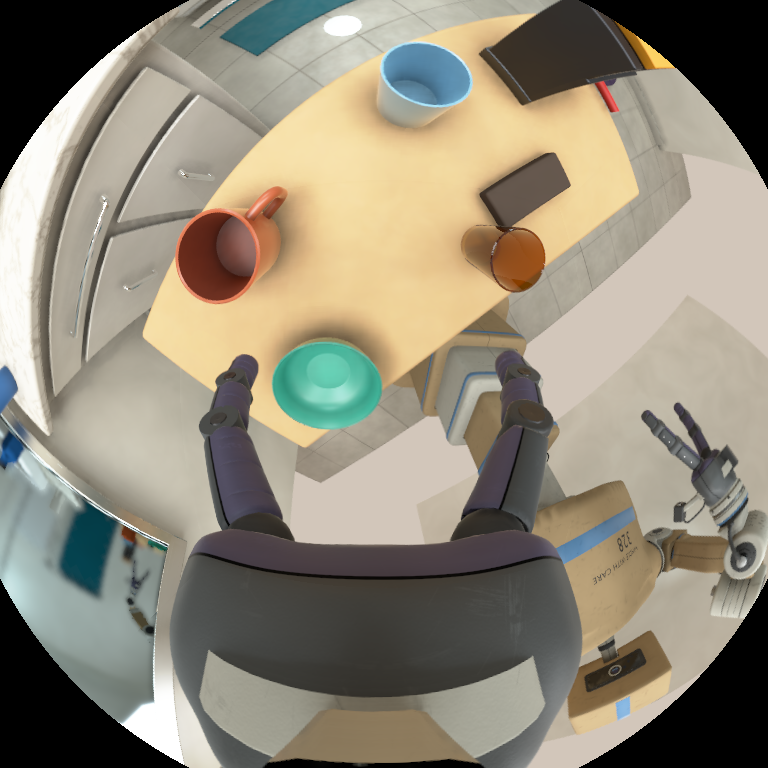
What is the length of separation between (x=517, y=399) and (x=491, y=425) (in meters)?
0.53

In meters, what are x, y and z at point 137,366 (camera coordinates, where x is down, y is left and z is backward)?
(-0.074, 1.041, -0.743)

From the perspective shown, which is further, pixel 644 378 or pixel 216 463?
pixel 644 378

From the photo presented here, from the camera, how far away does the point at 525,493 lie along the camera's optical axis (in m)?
0.06

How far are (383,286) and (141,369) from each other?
44.31 inches

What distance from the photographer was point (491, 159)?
0.20m

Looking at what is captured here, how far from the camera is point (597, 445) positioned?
1.50 metres

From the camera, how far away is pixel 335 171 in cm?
20.5

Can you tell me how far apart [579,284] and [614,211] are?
1.23 metres

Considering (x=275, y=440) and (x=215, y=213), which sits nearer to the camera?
(x=215, y=213)

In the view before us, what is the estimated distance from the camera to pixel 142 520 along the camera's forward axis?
1.469 ft

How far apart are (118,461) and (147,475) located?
121mm

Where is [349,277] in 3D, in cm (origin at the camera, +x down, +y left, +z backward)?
(-12.4, 4.0, -28.3)

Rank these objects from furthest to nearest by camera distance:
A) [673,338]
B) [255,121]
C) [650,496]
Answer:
[673,338]
[650,496]
[255,121]

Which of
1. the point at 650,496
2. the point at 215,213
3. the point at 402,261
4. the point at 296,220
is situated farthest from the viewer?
the point at 650,496

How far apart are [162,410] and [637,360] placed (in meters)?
3.24

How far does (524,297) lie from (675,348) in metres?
1.84

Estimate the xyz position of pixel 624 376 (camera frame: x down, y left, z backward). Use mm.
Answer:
(-65, -2081, -1562)

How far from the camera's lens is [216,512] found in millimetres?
54

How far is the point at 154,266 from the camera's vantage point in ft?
1.95

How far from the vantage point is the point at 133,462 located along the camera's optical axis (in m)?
0.56

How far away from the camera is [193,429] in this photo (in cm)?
86.3

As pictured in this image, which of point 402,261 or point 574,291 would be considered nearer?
point 402,261
